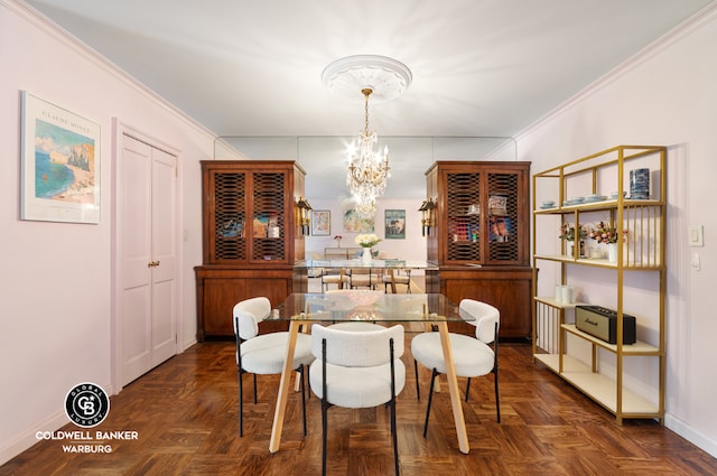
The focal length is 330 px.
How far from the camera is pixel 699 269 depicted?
2.00 metres

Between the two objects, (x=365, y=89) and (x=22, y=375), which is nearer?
(x=22, y=375)

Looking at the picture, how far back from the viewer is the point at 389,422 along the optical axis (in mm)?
2238

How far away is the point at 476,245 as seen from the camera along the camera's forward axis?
4.04 meters

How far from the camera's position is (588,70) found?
260cm

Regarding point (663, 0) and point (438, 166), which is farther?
point (438, 166)

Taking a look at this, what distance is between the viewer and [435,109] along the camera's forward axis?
133 inches

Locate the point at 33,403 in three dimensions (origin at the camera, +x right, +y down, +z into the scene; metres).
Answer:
(-1.98, 1.01, 1.99)

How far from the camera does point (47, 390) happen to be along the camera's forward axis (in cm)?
209

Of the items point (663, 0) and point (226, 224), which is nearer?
point (663, 0)

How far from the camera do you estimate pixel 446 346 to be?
2066mm

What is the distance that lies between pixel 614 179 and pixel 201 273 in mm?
4199

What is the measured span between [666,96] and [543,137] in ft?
4.86

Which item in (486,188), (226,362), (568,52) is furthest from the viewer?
(486,188)

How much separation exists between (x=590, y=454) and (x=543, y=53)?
2.64 meters

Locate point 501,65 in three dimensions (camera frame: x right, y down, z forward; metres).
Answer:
(1.10, -1.33, 2.53)

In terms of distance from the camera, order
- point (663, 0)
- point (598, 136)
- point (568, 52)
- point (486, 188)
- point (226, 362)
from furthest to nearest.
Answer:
1. point (486, 188)
2. point (226, 362)
3. point (598, 136)
4. point (568, 52)
5. point (663, 0)

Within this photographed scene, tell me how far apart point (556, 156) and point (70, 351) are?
4.53m

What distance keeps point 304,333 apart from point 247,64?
2.22m

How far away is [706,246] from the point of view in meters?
1.96

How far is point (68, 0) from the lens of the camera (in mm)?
1870

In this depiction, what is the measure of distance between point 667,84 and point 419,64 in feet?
5.45

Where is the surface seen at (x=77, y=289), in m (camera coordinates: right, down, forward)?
(-1.98, 0.36, 2.31)
